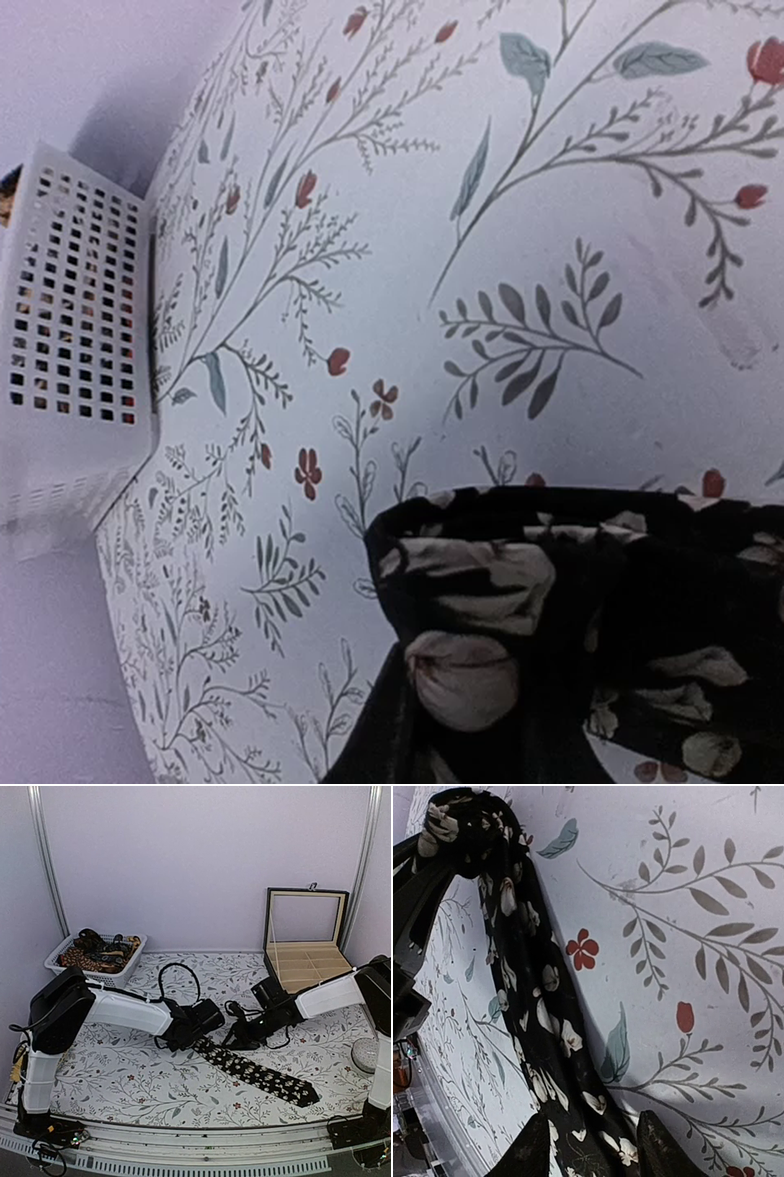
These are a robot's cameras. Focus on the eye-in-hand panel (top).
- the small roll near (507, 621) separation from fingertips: 2.9cm
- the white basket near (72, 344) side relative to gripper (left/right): left
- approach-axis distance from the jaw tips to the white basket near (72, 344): 17.7cm
